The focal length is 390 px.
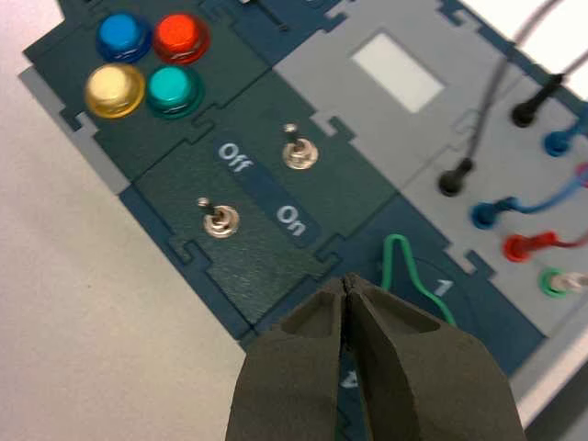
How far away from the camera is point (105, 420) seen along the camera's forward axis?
0.888 ft

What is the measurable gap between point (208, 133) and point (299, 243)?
7.8cm

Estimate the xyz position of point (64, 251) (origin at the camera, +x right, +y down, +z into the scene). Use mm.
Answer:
(-167, 23, 297)

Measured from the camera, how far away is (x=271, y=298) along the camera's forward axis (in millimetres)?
191

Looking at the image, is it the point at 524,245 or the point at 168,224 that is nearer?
the point at 524,245

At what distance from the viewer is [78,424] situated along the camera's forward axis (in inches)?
10.70

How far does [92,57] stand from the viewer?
22.9 centimetres

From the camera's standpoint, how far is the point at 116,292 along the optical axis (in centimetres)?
28.7

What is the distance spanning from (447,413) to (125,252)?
0.270 metres

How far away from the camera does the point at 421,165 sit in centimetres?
19.7

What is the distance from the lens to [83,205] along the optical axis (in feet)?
0.994

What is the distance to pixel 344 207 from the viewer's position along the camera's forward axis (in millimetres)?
197

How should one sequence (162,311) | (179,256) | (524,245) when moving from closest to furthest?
(524,245) < (179,256) < (162,311)

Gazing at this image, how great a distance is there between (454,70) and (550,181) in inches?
3.07

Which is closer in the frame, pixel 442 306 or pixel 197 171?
pixel 442 306

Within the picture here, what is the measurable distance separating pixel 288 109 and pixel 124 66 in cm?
9.6

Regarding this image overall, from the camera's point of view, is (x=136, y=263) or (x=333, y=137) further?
(x=136, y=263)

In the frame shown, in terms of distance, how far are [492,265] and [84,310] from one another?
0.269m

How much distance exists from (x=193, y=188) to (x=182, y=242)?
2.8 cm

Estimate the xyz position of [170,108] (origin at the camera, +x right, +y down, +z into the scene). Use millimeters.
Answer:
(-65, -60, 213)

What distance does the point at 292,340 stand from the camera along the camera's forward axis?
0.085 meters

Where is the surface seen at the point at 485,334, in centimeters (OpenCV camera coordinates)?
(9.0, 5.4, 17.7)

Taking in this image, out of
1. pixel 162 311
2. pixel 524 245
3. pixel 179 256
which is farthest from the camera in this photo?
pixel 162 311
